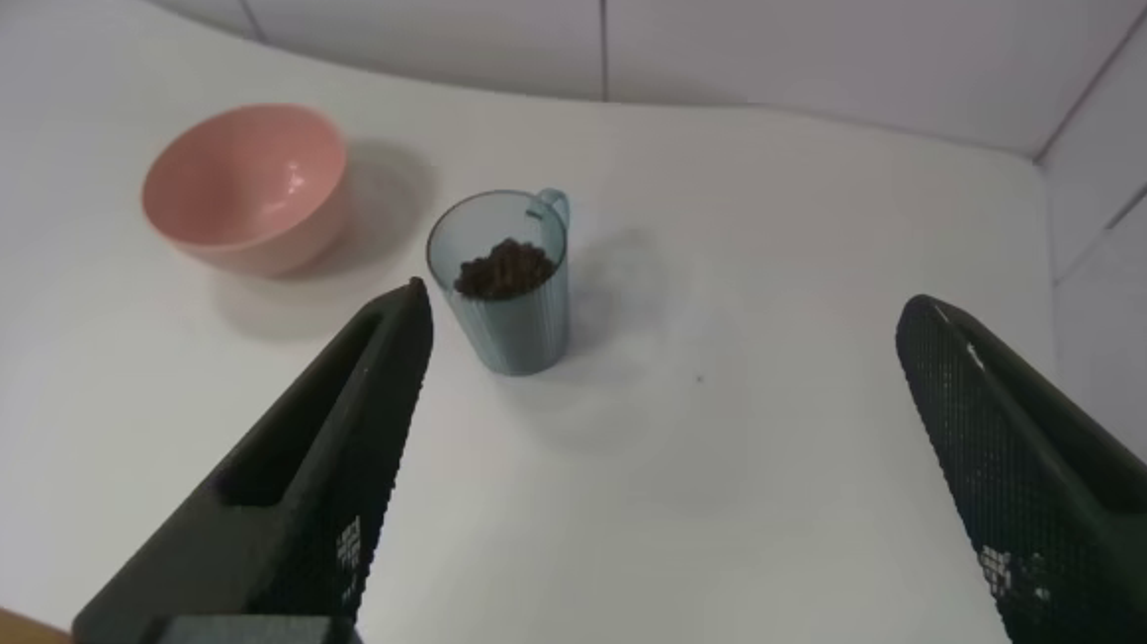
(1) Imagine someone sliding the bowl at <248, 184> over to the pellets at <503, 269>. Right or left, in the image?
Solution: right
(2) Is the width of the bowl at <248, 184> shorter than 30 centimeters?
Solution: yep
